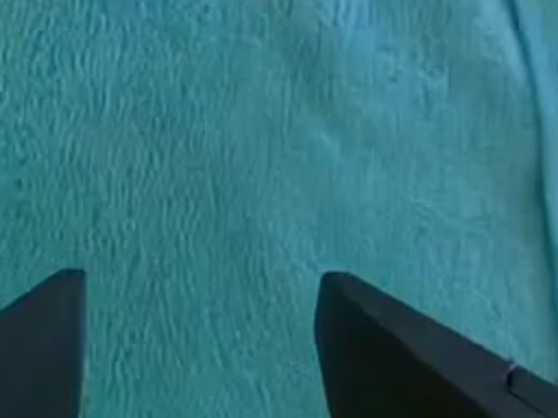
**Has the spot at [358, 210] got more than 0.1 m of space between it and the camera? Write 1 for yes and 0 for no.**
1

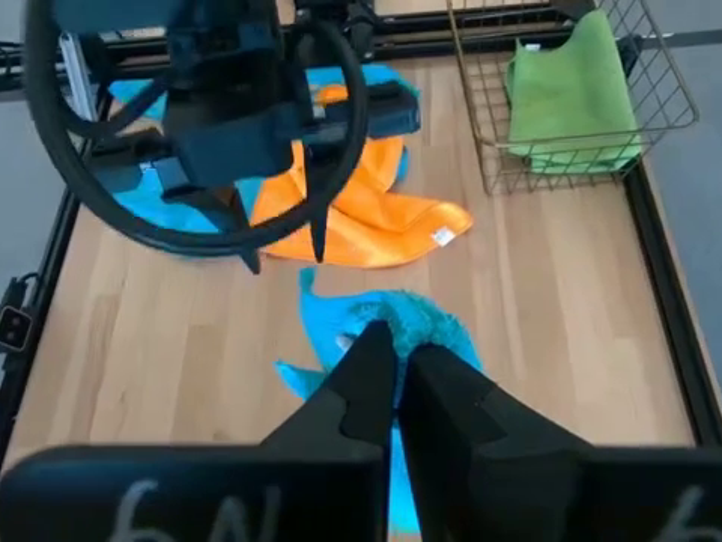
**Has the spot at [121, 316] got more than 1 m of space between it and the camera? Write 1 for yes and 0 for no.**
0

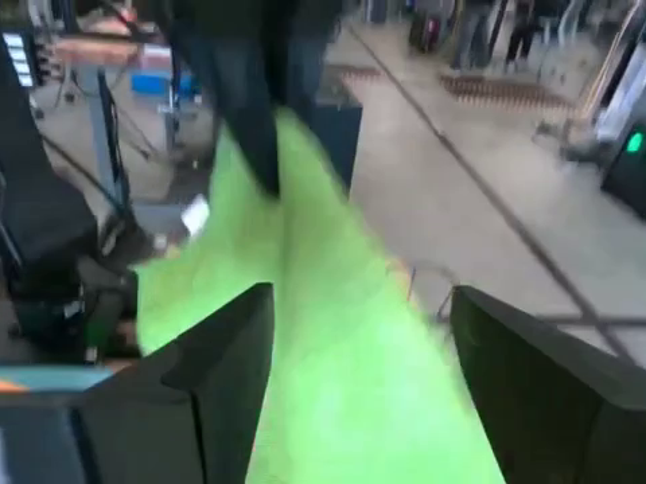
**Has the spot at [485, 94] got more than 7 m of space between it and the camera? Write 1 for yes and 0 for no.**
0

